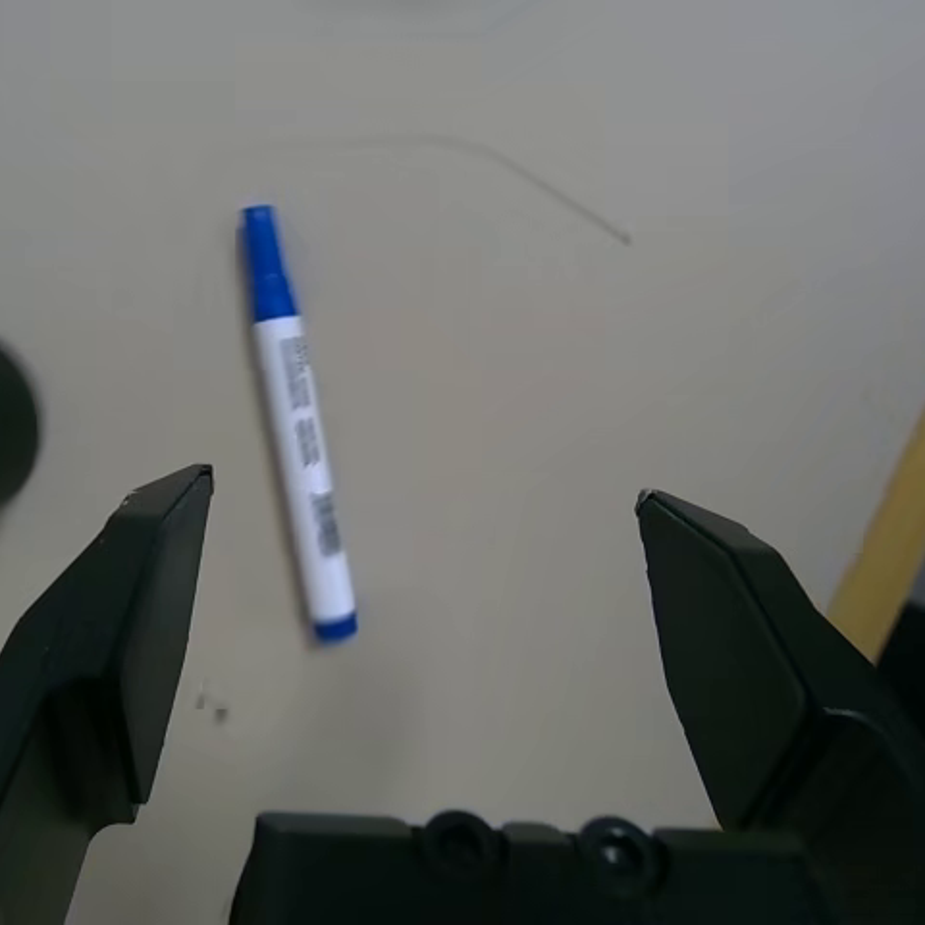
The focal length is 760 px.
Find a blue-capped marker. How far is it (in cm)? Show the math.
Pixel: (278, 326)
Edge pixels: (256, 206), (336, 640)
Size in the image = sqrt((336 - 256)**2 + (640 - 206)**2) = 441 px
Physical size ~ 13.3 cm
Depth = focal length * physical size / size in the image = 760 * 13.3 / 441 = 22.9 cm
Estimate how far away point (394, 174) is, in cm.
22.5
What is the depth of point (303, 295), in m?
0.232
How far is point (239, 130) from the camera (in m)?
0.224
